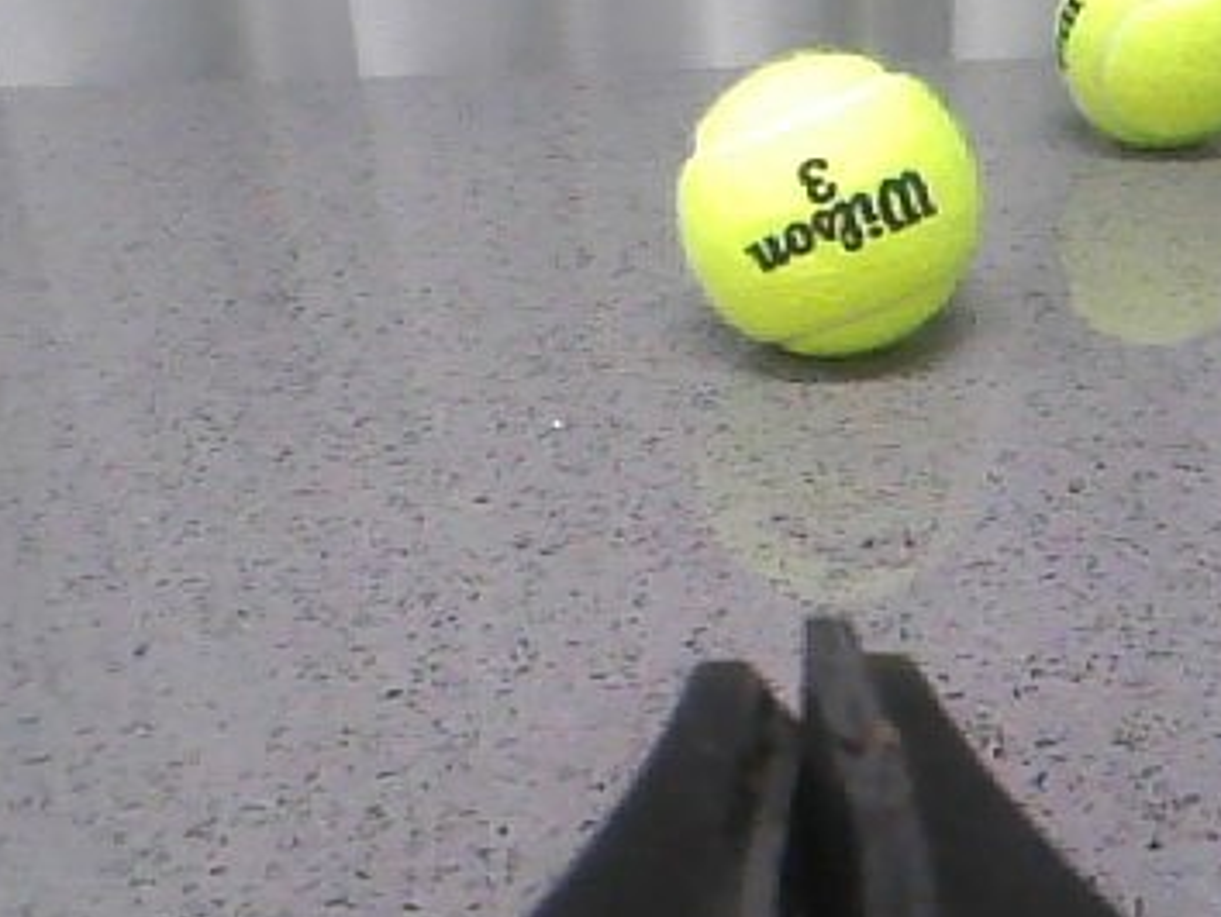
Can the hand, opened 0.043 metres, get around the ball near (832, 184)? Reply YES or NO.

NO

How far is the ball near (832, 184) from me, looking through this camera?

35.2 centimetres

